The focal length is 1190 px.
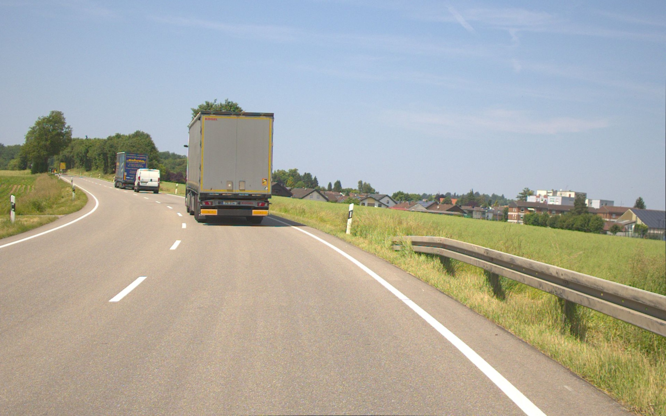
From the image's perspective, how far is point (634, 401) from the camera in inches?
334

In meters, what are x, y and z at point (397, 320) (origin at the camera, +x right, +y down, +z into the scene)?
(0.76, 1.33, 13.61)

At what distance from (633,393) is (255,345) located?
4.11 metres

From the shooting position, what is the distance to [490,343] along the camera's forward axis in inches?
458

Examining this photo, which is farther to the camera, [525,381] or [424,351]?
[424,351]

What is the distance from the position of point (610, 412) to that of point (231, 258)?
1667 centimetres

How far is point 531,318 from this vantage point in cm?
1294

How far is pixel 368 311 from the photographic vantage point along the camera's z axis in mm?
14654

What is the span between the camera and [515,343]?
11664mm

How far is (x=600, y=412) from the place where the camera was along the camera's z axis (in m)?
8.12

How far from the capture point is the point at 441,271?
20281 mm

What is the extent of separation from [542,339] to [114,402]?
4.89 metres

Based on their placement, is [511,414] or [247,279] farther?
[247,279]

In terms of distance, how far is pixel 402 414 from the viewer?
8.03m

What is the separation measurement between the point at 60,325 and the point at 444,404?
5708mm

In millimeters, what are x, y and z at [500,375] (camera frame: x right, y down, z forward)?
(1374, 1386, 9636)

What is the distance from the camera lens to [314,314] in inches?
553

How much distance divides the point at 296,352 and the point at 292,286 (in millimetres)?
7300

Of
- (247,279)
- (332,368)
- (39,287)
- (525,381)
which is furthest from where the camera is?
(247,279)

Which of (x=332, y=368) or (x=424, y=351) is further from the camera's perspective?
(x=424, y=351)

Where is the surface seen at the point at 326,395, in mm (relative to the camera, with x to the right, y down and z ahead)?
(-29, 1402, 8769)

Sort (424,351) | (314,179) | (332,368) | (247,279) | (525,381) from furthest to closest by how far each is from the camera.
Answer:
(314,179), (247,279), (424,351), (332,368), (525,381)

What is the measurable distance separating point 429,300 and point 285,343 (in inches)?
189
